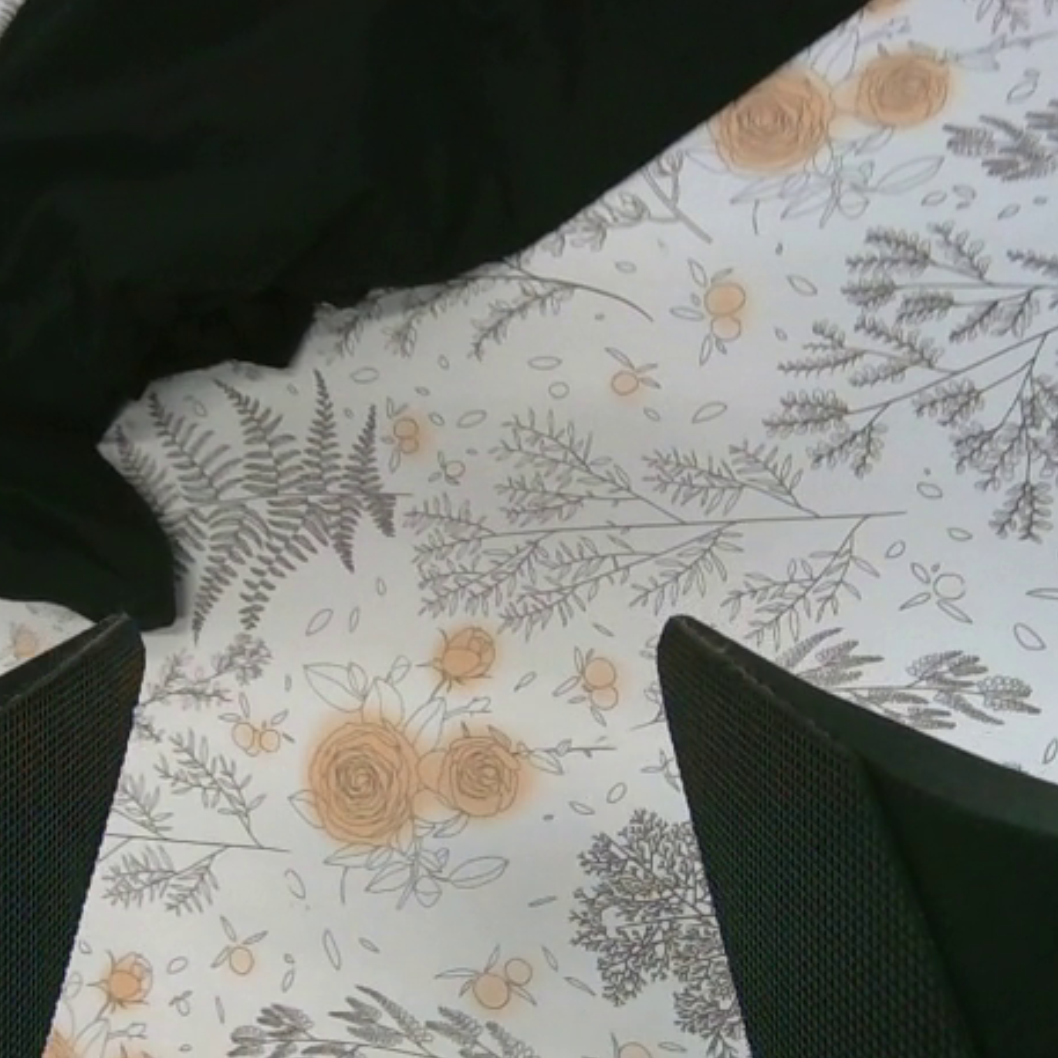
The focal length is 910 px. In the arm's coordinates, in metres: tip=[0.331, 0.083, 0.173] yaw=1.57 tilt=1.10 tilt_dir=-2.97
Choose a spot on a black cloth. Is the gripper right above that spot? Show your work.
Black cloth: at (216, 144)
Going straight down, the gripper lands at: (558, 672)
Offset right in the picture ≈ -0.096 m
Offset up in the picture ≈ 0.170 m
Picture right, in the arm's axes = (cos(yaw), sin(yaw)) = (cos(1.57), sin(1.57)) = (0.001, 1.000)
Picture up, in the arm's axes = (-sin(yaw), cos(yaw)) = (-1.000, 0.001)
Move = offset right × picture right + offset up × picture up = -0.096 × (0.001, 1.000) + 0.170 × (-1.000, 0.001) = (-0.170, -0.096) m
Target = tip + move = (0.331, 0.083) + (-0.170, -0.096) = (0.161, -0.013) m
Length of the move = √((-0.170)² + (-0.096)²) = 0.195 m
Lined up (within 0.02 m)? 0.195 ≥ 0.02, so no
